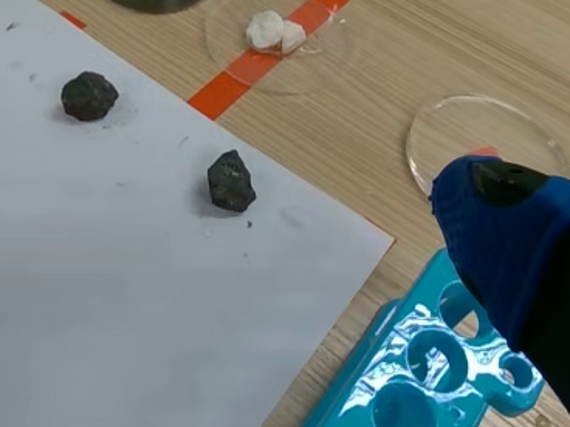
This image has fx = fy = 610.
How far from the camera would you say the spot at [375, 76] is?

roughly 37 cm

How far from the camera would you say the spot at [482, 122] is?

roughly 36 cm

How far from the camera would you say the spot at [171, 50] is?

roughly 35 cm

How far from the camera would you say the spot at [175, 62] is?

roughly 34 cm

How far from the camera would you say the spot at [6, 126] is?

roughly 30 cm

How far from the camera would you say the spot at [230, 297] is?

roughly 28 cm

